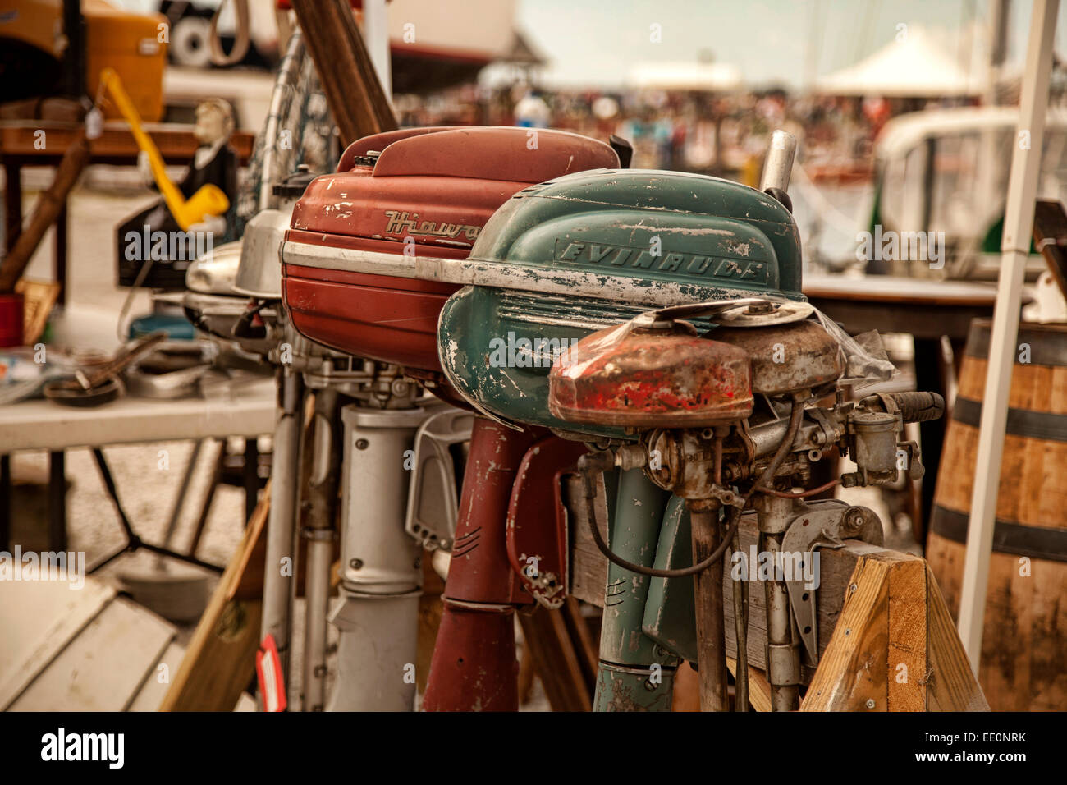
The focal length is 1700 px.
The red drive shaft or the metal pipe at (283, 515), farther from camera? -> metal pipe
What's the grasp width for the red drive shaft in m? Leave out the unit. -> 0.09
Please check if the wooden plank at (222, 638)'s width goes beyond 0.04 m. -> Yes
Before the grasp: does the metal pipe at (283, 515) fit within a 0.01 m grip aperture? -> No
